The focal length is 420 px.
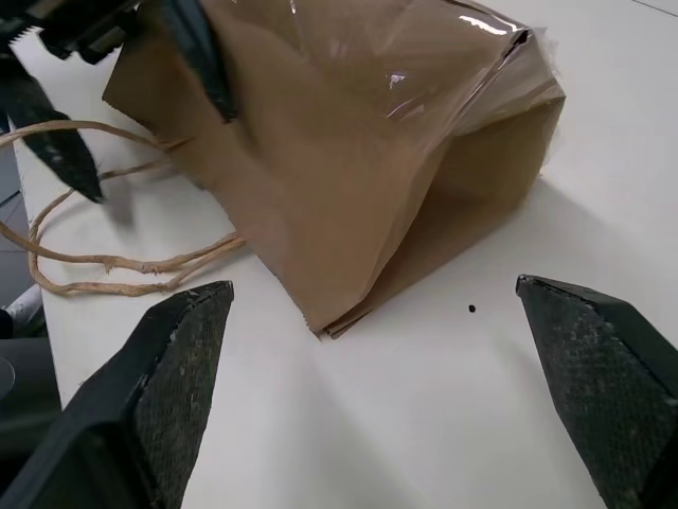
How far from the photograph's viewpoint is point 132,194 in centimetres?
22.1

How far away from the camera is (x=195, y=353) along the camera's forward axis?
78 mm

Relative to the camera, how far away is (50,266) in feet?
0.663

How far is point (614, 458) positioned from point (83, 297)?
203 mm

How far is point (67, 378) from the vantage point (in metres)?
0.167

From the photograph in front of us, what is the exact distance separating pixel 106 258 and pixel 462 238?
164mm

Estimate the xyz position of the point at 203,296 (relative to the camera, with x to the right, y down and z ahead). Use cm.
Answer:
(-2.7, 0.9, 8.5)

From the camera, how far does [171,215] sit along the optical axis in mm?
210

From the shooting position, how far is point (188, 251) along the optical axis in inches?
7.62

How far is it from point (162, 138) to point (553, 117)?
19.2 centimetres

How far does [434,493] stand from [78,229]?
20.3 centimetres

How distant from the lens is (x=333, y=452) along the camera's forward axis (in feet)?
0.452

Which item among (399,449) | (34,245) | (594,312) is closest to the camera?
(594,312)

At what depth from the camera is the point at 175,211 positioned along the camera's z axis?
211 millimetres

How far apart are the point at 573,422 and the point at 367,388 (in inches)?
3.14

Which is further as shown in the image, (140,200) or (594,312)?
(140,200)

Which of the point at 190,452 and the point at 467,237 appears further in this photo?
the point at 467,237

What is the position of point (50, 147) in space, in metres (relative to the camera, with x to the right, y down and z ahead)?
(-0.120, -0.045, 0.175)

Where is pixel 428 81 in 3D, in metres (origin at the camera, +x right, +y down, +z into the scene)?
(0.024, -0.044, 0.107)

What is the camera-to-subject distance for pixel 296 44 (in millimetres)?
130

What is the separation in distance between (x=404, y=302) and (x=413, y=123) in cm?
7.6

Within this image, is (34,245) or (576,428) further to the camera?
(34,245)

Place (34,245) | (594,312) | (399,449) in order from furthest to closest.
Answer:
(34,245)
(399,449)
(594,312)
